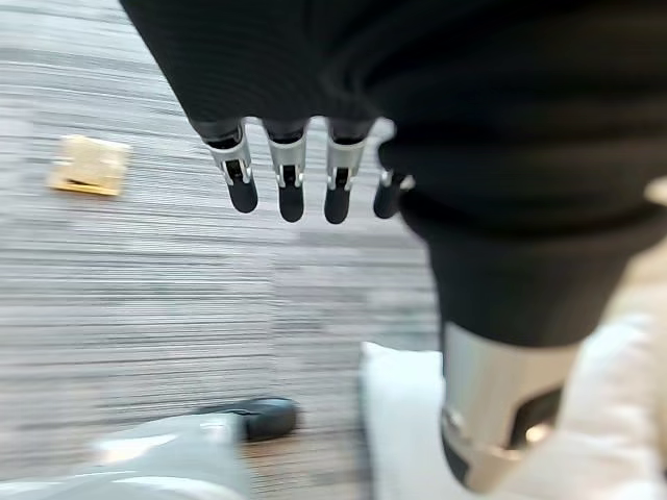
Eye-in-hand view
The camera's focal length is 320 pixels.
which one is more distant the spot at pixel x=306, y=42 or the spot at pixel x=92, y=139
the spot at pixel x=92, y=139
Let me know the depth of the spot at pixel x=477, y=445. Roughly is fine.
0.09 m
Is the spot at pixel x=243, y=244 set back farther from the camera than the spot at pixel x=430, y=173? Reply YES or NO.
YES
please estimate depth for the spot at pixel x=7, y=51
Roughly is fine.
0.61 m
Depth estimate for the spot at pixel x=173, y=361, please. Roughly is fine.
0.55 m
